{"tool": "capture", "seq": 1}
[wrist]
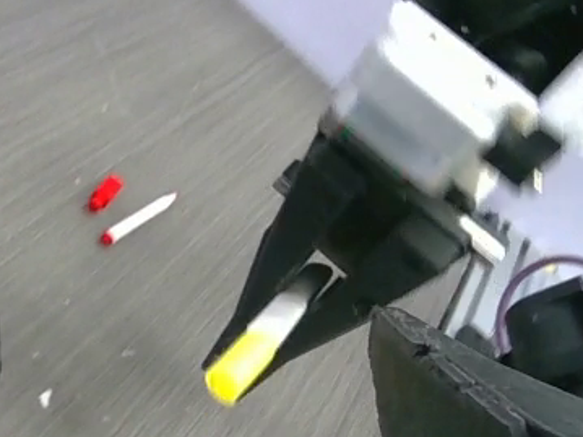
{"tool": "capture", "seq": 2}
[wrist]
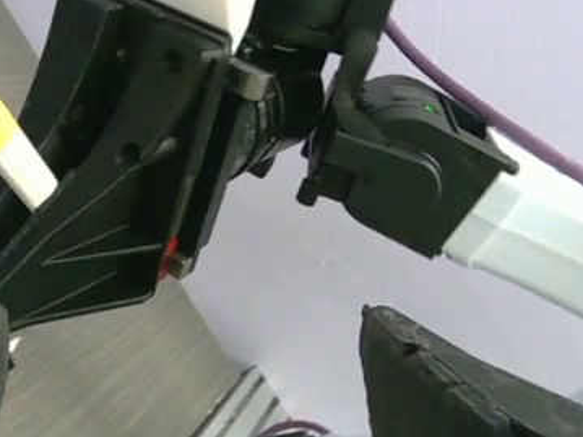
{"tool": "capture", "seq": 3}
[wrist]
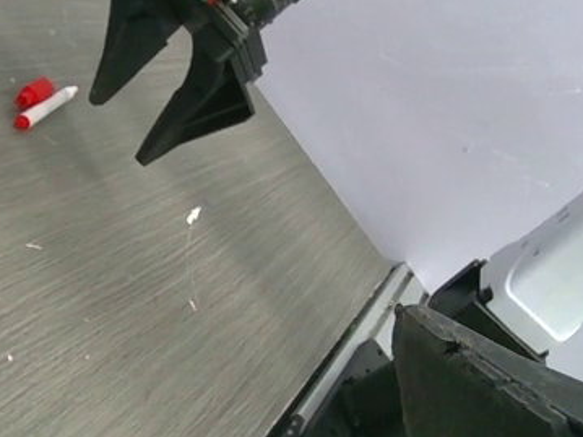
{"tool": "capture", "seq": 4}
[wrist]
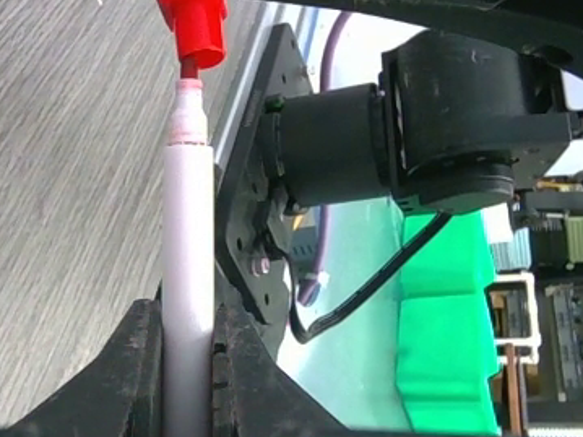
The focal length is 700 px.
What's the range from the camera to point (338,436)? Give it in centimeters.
3.5 centimeters
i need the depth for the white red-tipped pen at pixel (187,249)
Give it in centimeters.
12.2 centimeters
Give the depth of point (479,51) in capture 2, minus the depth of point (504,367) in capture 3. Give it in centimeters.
57.5 centimeters
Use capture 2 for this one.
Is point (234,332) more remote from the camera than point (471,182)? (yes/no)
yes
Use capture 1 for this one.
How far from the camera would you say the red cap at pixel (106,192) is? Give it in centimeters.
48.8 centimeters
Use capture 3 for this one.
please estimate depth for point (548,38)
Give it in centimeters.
72.1 centimeters
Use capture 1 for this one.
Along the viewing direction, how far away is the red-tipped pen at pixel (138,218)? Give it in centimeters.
49.6 centimeters
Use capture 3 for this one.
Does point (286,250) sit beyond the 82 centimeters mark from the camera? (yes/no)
no
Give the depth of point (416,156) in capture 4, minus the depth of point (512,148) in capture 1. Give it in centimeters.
14.4 centimeters
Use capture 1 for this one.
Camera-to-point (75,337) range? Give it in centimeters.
41.7 centimeters
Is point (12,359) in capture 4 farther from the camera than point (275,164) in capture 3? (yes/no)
no
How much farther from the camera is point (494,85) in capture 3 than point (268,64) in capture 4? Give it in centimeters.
33.0 centimeters
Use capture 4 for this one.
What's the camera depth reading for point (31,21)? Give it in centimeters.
21.5 centimeters
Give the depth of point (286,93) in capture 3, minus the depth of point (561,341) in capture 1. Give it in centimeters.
32.4 centimeters
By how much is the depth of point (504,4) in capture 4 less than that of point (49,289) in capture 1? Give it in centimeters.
28.6 centimeters
